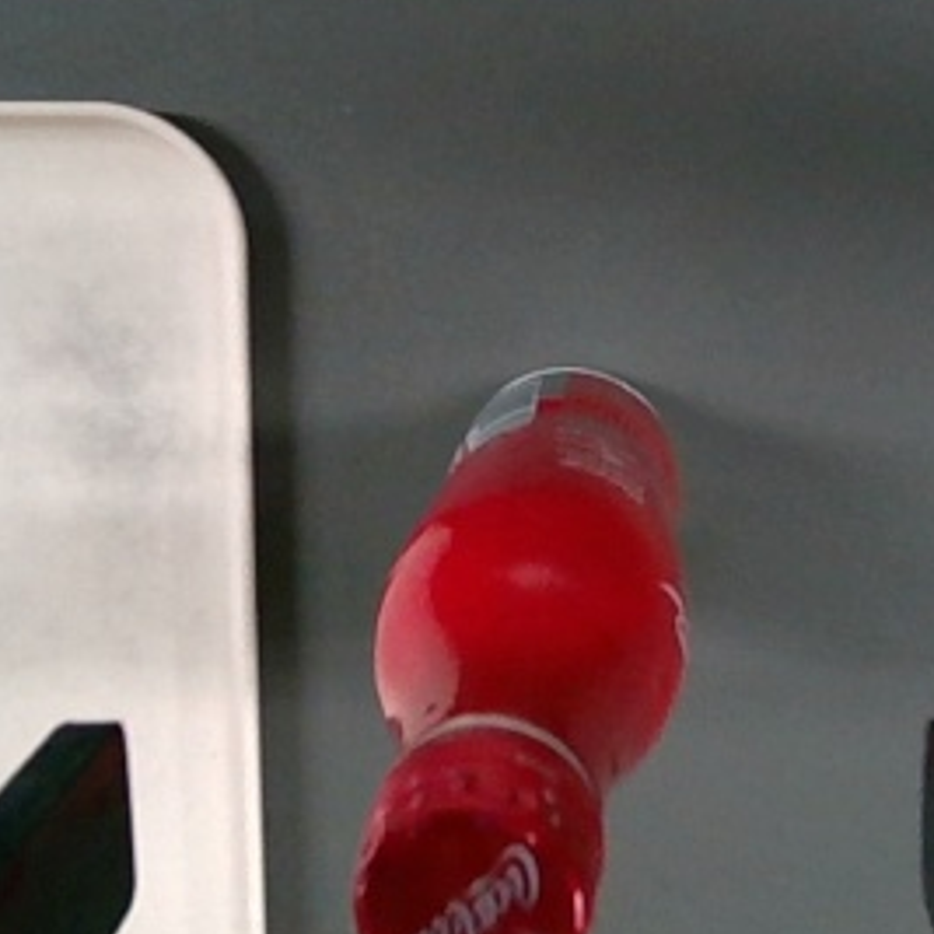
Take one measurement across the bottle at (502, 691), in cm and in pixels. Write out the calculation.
Real size ≈ 4.3 cm
Edge pixels: (379, 680), (668, 706)
Size in pixels = √((668 - 379)² + (706 - 680)²) = 290 px
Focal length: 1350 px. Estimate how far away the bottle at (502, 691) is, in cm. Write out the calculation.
Depth = focal length × real size / size in pixels = 1350 × 4.3 / 290 = 20.0 cm
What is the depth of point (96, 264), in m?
0.32
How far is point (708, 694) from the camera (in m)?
0.33
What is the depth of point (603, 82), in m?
0.32
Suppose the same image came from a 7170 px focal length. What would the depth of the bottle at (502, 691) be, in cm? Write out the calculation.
Depth = focal length × real size / size in pixels = 7170 × 4.3 / 290 = 106.3 cm
